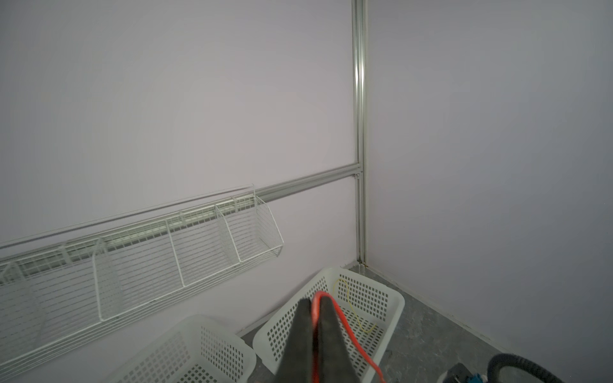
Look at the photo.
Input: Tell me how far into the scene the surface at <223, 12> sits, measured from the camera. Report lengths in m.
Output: 0.494
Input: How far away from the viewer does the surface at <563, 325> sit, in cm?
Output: 49.2
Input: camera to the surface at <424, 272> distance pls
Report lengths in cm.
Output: 74.7
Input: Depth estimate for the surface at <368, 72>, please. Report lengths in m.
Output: 0.758
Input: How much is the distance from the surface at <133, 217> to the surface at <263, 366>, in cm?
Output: 46.4
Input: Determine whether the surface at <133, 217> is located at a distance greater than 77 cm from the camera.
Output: no
